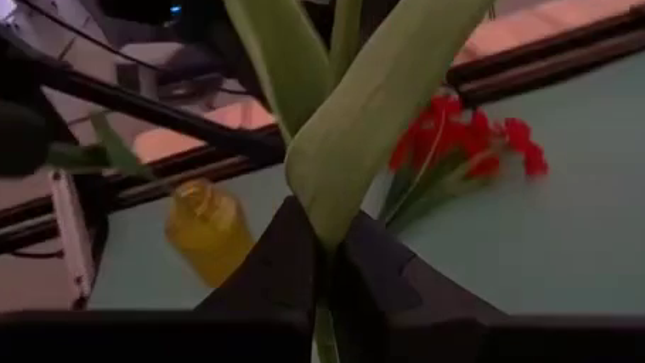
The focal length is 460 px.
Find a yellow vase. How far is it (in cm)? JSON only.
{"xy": [207, 233], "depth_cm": 38.9}
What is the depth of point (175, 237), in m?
0.395
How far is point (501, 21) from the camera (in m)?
0.635
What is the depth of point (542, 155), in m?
0.409
